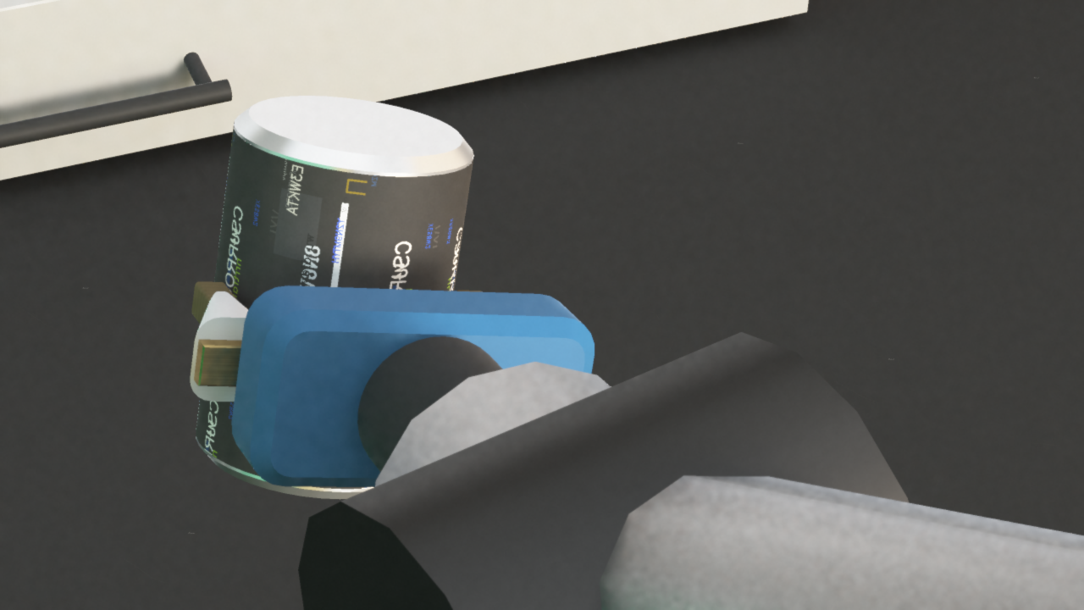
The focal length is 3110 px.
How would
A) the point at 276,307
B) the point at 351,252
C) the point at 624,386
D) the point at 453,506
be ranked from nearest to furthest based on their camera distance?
the point at 453,506
the point at 624,386
the point at 276,307
the point at 351,252

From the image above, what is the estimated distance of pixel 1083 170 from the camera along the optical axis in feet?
5.274

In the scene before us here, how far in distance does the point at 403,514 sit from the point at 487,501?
0.019 metres

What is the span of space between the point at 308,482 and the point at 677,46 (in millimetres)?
827

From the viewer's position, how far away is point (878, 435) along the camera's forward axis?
1.452 meters

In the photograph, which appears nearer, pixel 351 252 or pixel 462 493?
pixel 462 493

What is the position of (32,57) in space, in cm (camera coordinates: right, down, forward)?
(-24.7, -12.0, 150.3)

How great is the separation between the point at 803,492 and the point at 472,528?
2.95 inches

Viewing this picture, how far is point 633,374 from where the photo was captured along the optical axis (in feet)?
4.845

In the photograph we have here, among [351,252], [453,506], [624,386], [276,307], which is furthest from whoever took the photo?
[351,252]

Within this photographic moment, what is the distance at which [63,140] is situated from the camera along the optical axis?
1543mm

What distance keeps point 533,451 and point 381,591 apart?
48 millimetres

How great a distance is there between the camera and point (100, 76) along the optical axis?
1526 mm

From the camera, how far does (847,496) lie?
0.694 metres

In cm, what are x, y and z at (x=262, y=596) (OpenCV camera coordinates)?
(-12.2, 12.8, 135.9)

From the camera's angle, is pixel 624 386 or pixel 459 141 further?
pixel 459 141

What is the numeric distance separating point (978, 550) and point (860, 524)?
0.036m

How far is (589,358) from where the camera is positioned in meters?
0.897

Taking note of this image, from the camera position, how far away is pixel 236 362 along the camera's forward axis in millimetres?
889

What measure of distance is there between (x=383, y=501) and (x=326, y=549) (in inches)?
1.21

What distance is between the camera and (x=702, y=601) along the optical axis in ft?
2.206

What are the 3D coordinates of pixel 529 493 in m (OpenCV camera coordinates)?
(-0.003, 0.043, 0.712)

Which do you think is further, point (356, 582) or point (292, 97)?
point (292, 97)
